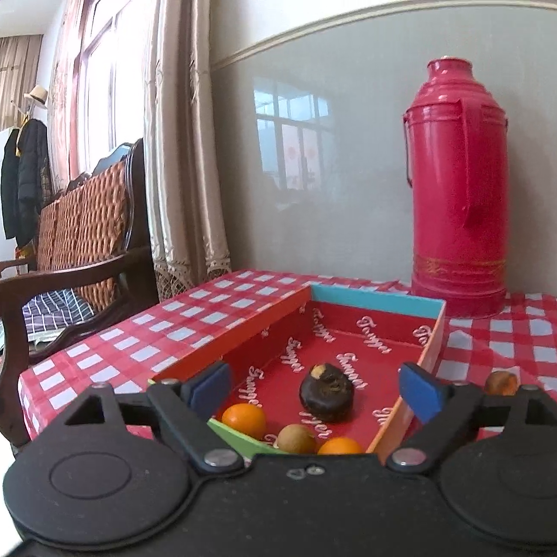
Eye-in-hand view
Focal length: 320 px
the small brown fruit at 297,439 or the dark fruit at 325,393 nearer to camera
the small brown fruit
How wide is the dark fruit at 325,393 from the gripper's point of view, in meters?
0.045 m
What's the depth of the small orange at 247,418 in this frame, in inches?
8.3 in
